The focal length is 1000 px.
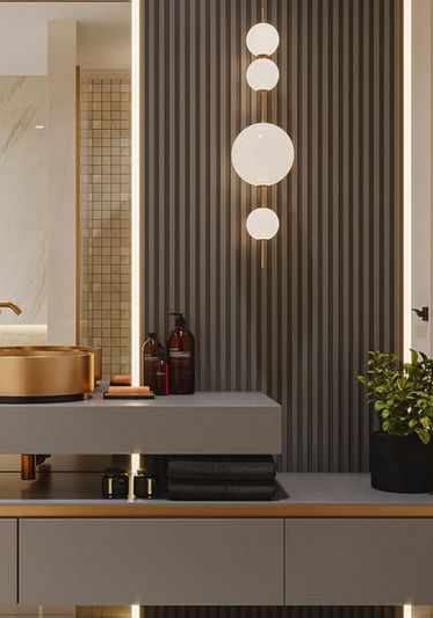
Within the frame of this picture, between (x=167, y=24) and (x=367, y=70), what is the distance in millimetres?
688

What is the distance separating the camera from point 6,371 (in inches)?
116

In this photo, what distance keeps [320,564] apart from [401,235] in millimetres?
1119

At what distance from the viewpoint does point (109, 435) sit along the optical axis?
9.55ft

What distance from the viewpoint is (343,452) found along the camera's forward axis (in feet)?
11.2

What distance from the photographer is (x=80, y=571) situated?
292cm

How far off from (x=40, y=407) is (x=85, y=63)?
1.18m

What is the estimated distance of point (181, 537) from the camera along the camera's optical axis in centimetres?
293

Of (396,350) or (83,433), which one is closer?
(83,433)

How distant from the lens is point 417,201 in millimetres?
3388

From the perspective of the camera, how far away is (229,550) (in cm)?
293

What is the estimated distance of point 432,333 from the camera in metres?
3.43

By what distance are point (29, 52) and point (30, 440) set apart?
4.23ft

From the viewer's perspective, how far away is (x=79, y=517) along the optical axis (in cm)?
292

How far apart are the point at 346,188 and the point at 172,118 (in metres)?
0.63

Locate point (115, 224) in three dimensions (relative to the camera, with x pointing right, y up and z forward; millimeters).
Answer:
(-339, 284, 3336)

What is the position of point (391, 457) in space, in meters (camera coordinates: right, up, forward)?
(0.53, -0.45, 3.11)

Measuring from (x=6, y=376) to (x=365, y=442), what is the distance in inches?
48.7

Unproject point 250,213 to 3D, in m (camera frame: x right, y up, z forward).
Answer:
(0.11, 0.32, 3.35)
